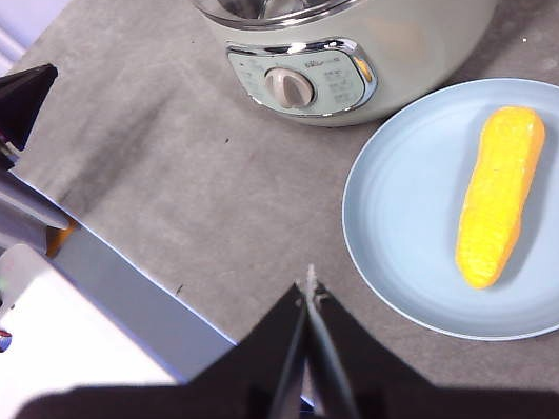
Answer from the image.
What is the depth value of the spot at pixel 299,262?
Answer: It's roughly 0.388 metres from the lens.
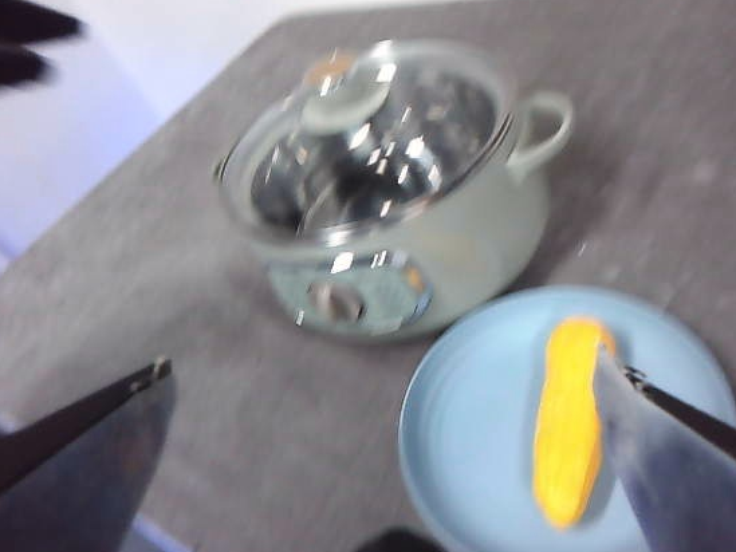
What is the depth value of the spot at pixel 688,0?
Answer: It's roughly 0.642 metres from the lens.
